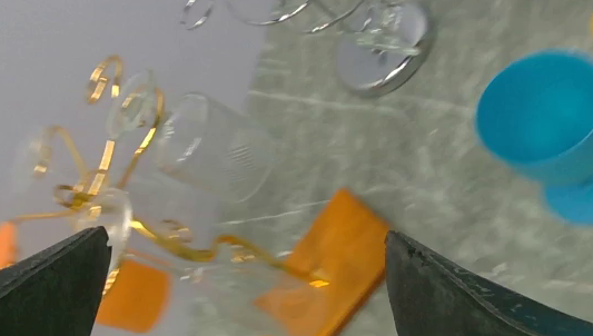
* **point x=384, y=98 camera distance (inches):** 25.5
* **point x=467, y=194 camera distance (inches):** 20.6
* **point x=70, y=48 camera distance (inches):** 24.4
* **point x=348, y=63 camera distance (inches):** 27.1
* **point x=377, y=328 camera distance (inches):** 20.8
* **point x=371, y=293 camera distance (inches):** 21.4
